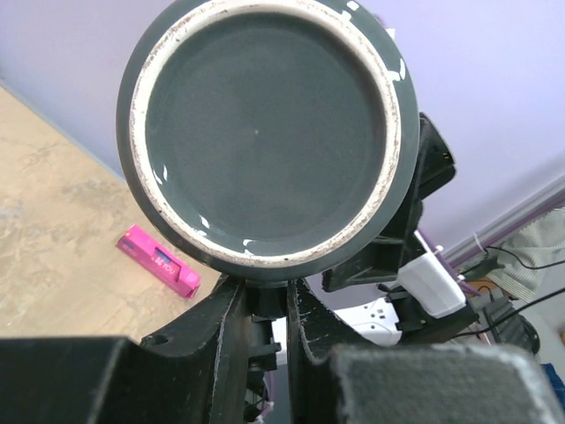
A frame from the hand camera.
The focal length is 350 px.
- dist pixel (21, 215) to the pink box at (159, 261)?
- around 22.3 cm
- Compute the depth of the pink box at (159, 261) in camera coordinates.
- around 63.0 cm
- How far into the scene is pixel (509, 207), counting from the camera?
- around 67.1 cm
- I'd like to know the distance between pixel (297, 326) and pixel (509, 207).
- around 73.2 cm
